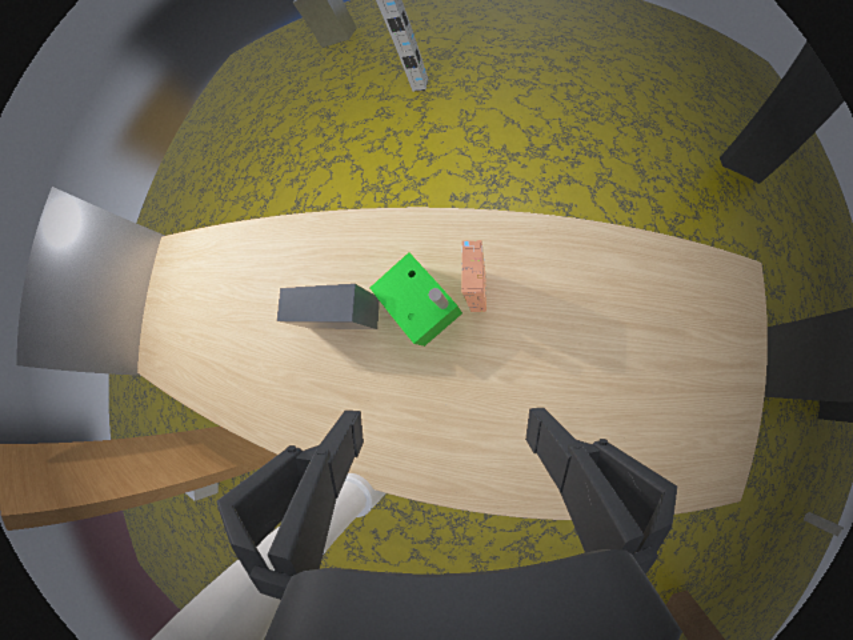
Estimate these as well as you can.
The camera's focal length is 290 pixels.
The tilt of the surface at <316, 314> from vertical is 88 degrees.
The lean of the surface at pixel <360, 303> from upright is 1 degree.
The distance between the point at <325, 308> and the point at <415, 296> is 0.141 m.
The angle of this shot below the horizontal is 75 degrees.
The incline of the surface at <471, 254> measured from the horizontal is 0 degrees.
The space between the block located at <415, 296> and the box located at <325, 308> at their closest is 0.010 m.
